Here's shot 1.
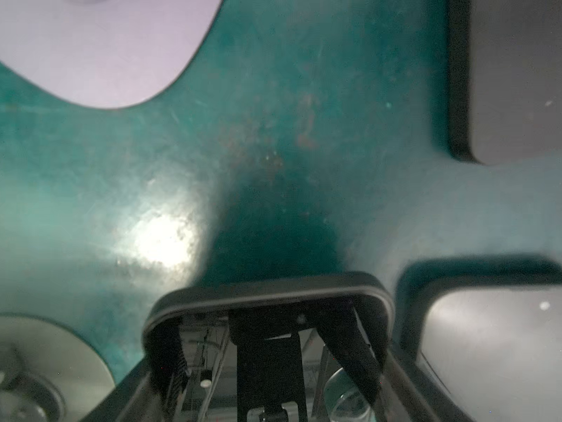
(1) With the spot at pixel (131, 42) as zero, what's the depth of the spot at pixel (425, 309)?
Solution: 2.6 centimeters.
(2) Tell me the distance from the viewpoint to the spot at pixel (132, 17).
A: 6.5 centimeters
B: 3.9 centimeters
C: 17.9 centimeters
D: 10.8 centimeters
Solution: A: 6.5 centimeters
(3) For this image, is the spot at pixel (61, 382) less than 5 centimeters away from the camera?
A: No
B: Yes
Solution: A: No
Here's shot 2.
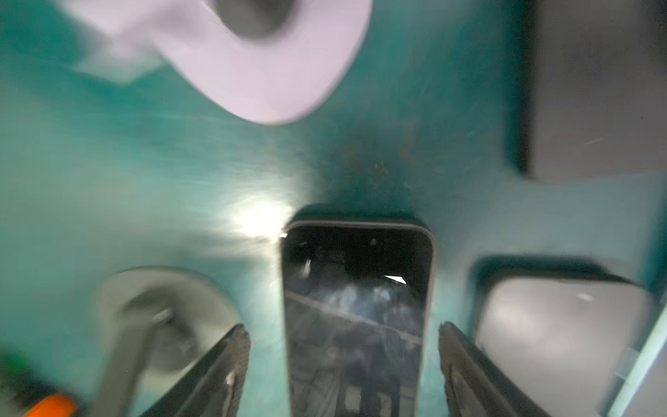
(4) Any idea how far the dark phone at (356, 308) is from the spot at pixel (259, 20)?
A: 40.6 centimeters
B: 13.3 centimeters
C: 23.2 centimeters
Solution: B: 13.3 centimeters
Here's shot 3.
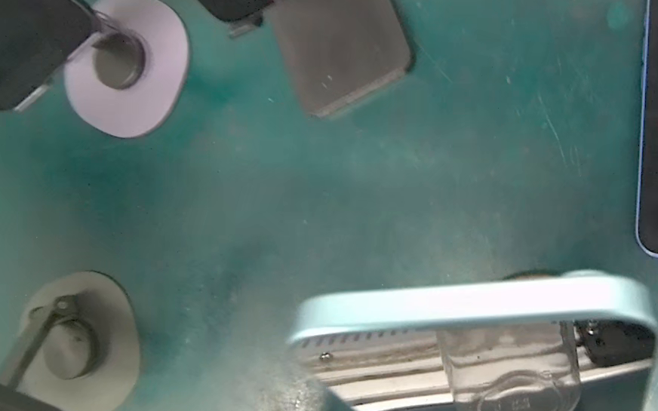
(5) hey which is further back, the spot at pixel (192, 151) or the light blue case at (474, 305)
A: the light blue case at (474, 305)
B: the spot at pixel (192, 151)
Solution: B: the spot at pixel (192, 151)
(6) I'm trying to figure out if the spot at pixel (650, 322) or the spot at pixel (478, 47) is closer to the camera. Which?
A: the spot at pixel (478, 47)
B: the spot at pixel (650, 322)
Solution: B: the spot at pixel (650, 322)
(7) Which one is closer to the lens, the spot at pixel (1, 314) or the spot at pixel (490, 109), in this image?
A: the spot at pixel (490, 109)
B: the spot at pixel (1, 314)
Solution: A: the spot at pixel (490, 109)
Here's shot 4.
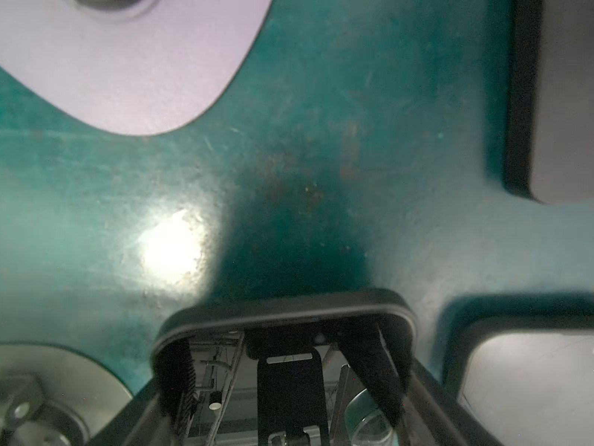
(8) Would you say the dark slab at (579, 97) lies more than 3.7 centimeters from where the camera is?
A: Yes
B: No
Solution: A: Yes
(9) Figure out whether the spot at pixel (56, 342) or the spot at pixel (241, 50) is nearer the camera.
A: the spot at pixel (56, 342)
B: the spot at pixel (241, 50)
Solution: B: the spot at pixel (241, 50)
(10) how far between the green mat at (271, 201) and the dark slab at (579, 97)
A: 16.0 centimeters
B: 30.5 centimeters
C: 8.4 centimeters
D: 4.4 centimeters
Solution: C: 8.4 centimeters
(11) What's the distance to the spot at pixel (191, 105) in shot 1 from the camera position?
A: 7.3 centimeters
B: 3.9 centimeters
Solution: A: 7.3 centimeters
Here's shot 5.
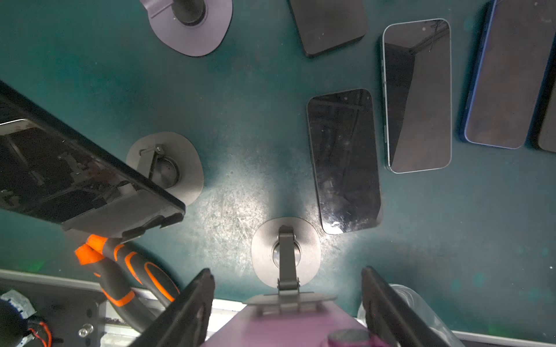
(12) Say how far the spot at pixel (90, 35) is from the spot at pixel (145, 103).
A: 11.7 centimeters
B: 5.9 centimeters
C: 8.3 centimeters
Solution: C: 8.3 centimeters
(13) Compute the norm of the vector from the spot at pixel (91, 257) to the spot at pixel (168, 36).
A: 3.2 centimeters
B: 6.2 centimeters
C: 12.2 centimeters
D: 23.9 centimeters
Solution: D: 23.9 centimeters
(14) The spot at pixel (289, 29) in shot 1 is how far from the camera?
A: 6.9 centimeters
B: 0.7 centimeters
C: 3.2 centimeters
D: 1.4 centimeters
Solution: A: 6.9 centimeters
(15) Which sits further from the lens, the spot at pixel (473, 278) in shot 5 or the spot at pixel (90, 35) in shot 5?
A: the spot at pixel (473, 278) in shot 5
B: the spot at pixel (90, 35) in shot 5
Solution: A: the spot at pixel (473, 278) in shot 5
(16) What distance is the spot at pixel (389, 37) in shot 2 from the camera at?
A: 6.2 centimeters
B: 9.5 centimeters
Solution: B: 9.5 centimeters
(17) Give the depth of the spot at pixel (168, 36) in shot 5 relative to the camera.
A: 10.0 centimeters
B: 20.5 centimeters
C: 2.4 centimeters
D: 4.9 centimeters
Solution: B: 20.5 centimeters
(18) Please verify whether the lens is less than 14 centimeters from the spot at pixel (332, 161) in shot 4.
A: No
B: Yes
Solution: B: Yes
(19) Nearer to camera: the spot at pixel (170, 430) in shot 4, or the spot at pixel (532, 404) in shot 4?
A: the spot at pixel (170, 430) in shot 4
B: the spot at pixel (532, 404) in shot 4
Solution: A: the spot at pixel (170, 430) in shot 4
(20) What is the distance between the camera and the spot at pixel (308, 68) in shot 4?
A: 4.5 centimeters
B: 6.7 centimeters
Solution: B: 6.7 centimeters
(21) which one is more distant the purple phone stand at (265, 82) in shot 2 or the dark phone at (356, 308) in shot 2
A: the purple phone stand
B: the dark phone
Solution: B: the dark phone
